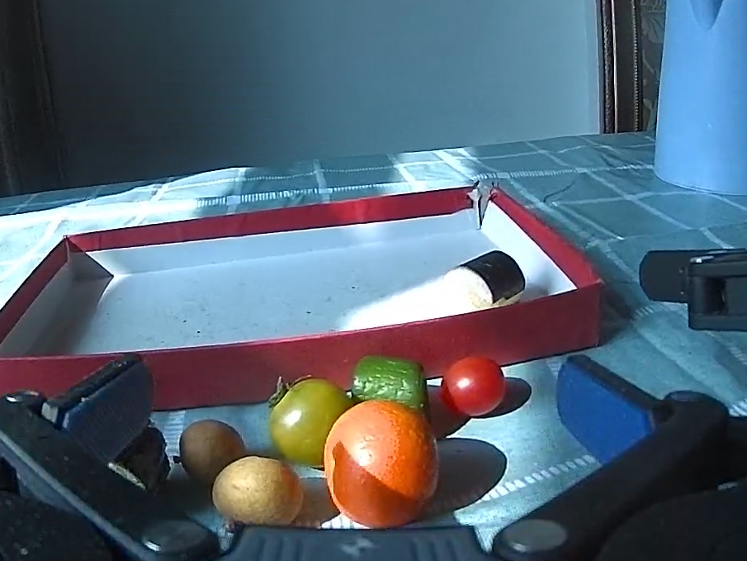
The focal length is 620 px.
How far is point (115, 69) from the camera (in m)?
1.301
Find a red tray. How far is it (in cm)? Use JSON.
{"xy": [291, 348], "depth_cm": 25.9}
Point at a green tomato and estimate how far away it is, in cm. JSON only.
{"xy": [309, 420], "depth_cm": 21.7}
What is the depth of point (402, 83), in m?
1.240
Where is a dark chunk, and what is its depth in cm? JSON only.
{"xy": [147, 459], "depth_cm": 19.8}
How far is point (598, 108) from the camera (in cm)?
109.1
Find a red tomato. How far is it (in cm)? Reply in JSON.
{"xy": [475, 385], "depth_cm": 24.6}
